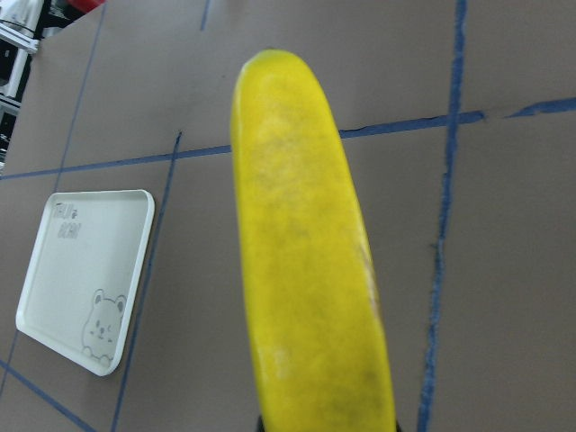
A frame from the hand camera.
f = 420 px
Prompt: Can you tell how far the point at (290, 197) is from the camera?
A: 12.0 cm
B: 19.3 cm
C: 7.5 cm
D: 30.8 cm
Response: A

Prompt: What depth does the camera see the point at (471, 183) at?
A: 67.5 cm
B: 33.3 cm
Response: B

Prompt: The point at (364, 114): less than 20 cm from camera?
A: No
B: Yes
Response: A

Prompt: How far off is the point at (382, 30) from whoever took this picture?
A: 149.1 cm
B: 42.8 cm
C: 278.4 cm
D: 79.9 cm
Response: B

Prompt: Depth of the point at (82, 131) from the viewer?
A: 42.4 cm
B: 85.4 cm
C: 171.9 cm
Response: B

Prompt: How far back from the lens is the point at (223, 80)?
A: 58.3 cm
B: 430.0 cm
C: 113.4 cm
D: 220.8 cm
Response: A

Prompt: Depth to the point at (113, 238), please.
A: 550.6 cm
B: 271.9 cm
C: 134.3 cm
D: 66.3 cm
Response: D

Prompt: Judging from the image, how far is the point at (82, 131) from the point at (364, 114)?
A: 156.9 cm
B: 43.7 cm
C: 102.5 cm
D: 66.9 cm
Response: D

